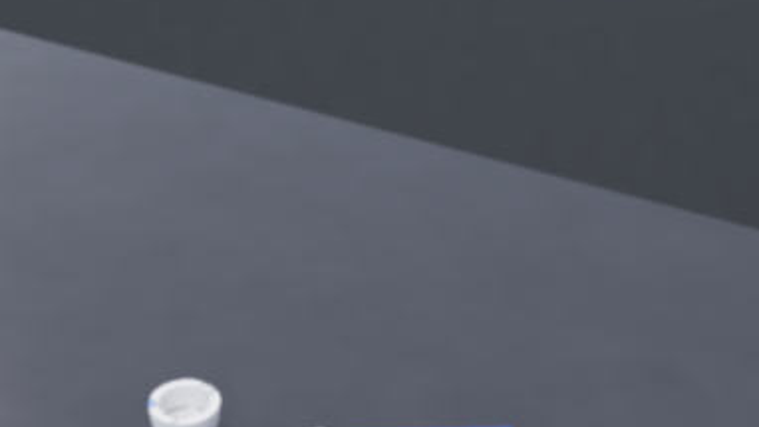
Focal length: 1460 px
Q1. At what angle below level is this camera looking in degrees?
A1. 31°

